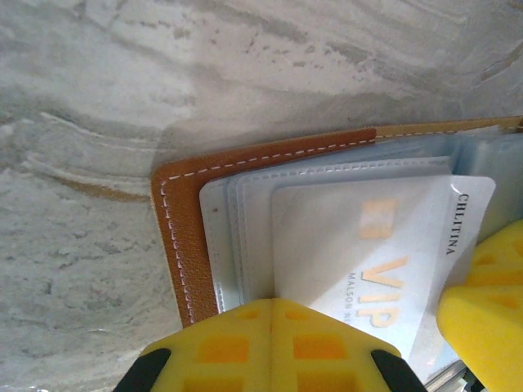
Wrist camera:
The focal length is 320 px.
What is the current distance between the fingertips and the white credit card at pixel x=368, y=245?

3.5 centimetres.

